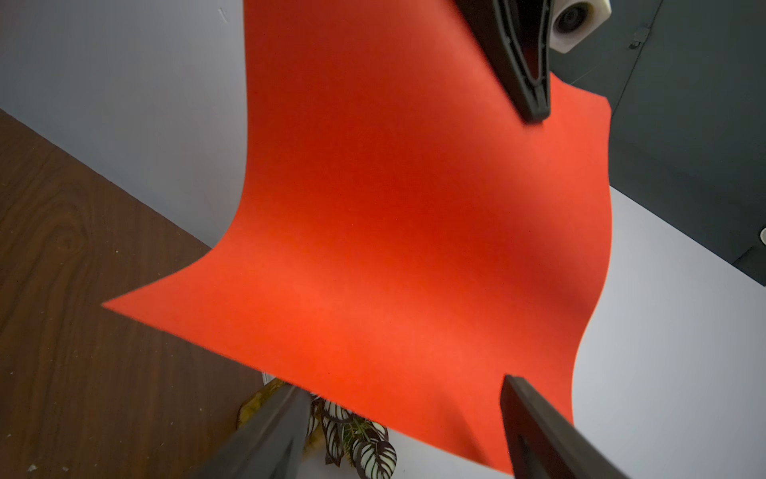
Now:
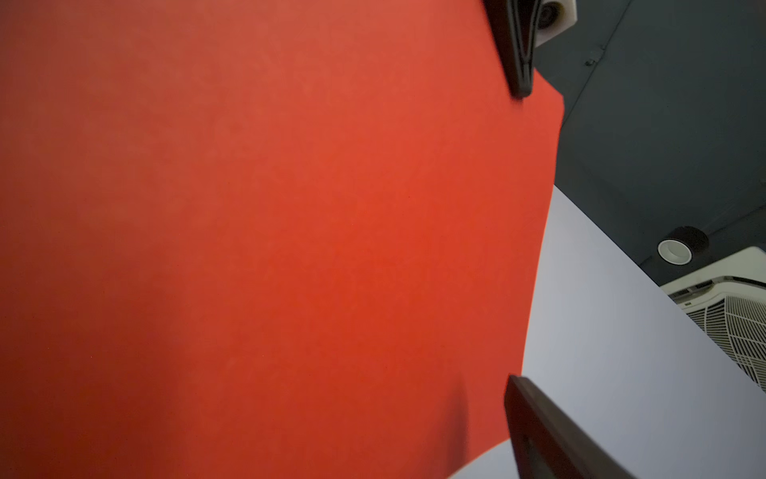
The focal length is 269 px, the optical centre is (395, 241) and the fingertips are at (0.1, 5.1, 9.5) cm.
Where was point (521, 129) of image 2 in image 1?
[546, 151]
